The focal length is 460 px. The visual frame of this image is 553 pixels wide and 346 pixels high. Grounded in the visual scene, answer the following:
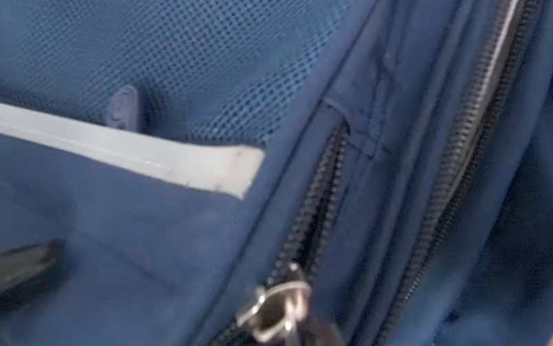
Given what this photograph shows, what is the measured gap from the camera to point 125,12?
0.134 meters

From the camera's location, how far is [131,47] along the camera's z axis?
0.434 feet

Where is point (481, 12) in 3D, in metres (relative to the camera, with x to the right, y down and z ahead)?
(0.054, -0.040, 0.118)

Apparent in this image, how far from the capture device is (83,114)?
14.1 centimetres

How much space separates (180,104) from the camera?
0.404 ft

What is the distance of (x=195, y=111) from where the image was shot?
0.393 feet

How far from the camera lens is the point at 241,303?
0.352ft

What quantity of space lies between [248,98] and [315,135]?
0.73 inches

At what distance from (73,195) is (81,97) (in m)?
0.028

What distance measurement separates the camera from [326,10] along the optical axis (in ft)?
0.344

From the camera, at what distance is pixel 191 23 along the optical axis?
12.2cm

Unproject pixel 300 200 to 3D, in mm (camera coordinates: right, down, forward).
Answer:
(5, 5, 108)

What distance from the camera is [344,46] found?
10.3cm

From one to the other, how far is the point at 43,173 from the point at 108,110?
0.031 m

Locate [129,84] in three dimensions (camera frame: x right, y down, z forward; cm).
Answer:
(-4.3, -2.4, 13.1)
